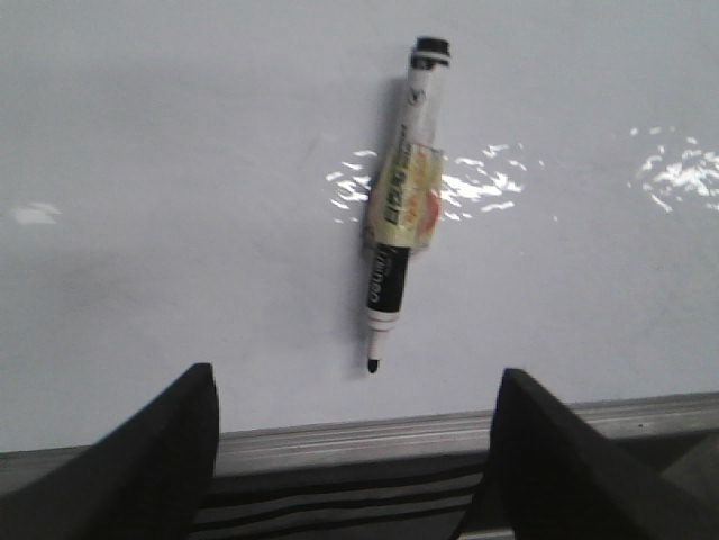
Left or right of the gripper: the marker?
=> right
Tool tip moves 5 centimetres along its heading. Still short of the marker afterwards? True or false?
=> true
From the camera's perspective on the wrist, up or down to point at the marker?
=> up
